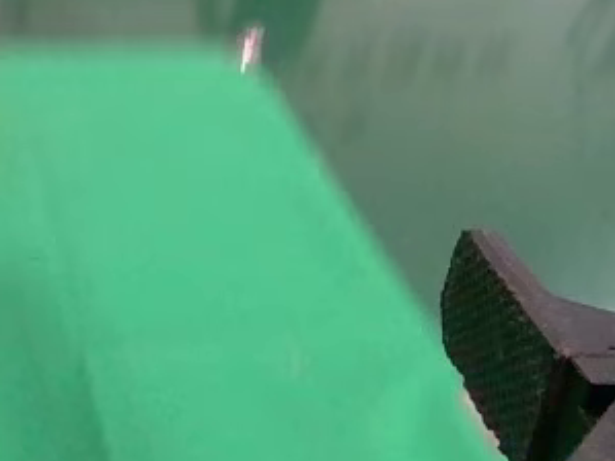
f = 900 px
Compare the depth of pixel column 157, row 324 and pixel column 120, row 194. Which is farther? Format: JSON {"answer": "pixel column 120, row 194"}
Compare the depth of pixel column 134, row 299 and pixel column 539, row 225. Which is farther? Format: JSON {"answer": "pixel column 539, row 225"}
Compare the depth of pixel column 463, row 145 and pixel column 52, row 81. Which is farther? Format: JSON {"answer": "pixel column 463, row 145"}
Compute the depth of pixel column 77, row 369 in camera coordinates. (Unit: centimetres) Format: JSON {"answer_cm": 79.3}
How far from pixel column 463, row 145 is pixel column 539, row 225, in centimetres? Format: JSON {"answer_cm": 33.1}
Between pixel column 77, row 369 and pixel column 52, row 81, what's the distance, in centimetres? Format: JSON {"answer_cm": 49.0}
